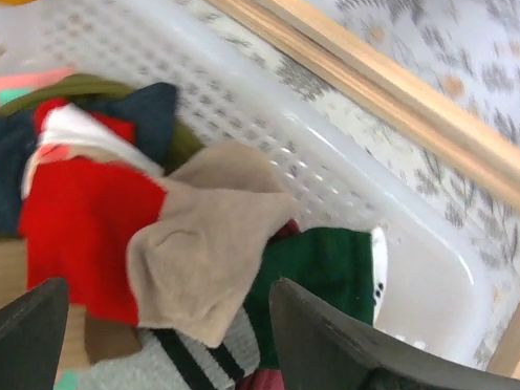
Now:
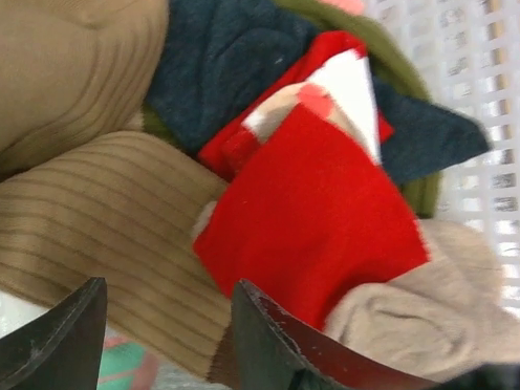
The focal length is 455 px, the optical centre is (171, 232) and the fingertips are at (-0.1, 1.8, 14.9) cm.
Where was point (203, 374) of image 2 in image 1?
[86, 361]
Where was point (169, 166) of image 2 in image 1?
out of view
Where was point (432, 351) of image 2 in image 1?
[190, 249]
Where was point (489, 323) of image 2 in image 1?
[207, 204]
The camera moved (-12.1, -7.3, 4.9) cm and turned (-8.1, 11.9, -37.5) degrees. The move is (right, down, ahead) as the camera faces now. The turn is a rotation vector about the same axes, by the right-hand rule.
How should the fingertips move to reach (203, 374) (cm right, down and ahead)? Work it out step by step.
Same point in image 1: (86, 361)
Lens distortion: small
Without the rotation = (86, 361) rotated by (8.1, -11.9, 37.5) degrees = (-54, 192)
Parallax in x = -54 - 203 = -257 px
Pixels from centre = -54 - 171 = -225 px
Depth = (focal length × move right - pixels from centre × move ahead) / parallax = (455 × (-12.1) - (-225) × 4.9) / (-257) = (-5505.5 - (-1102.5)) / (-257) = -4403 / (-257) = 17.1 cm
Right of the camera = (x - centre x) × depth / focal length = (203 - 171) × 17.1 / 455 = 1.2 cm
Down from the camera = (y - centre y) × depth / focal length = (374 - 232) × 17.1 / 455 = 5.3 cm
From the fingertips = (right, down, depth) - fingertips = (1.2, 5.3, 17.1) - (-0.1, 1.8, 14.9) = (1.3, 3.5, 2.2) cm
Between the fingers? no
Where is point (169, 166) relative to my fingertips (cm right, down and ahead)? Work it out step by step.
Same point in image 1: out of view, so can't triangulate
Depth by eye ≈ 16.8 cm
Right of the camera = (x - centre x) × depth / focal length = (169 - 171) × 16.8 / 455 = -0.1 cm
Down from the camera = (y - centre y) × depth / focal length = (166 - 232) × 16.8 / 455 = -2.4 cm
From the fingertips = (right, down, depth) - fingertips = (-0.1, -2.4, 16.8) - (-0.1, 1.8, 14.9) = (0.0, -4.2, 1.9) cm
Between the fingers? no
